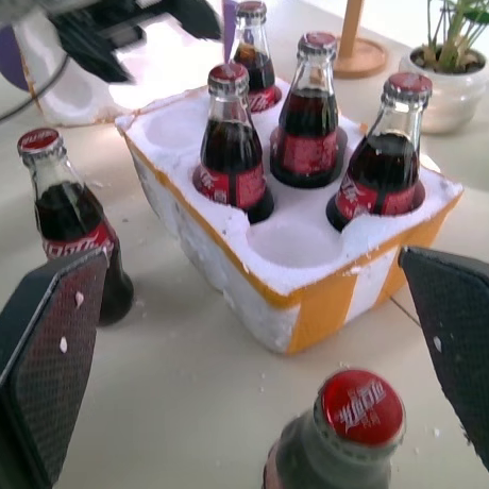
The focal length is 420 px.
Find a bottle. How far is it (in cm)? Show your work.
Location: (73, 225)
Edge pixels: (43, 241), (103, 211)
Span in the image = sqrt((103 - 43)^2 + (241 - 211)^2) = 67 px
Physical span ≈ 4.7 cm
Depth = focal length * physical span / span in the image = 420 * 4.7 / 67 = 29.5 cm
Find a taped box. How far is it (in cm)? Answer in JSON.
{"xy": [296, 279], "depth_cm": 26.6}
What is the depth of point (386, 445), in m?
0.130
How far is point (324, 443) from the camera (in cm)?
14.1
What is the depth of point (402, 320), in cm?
34.4
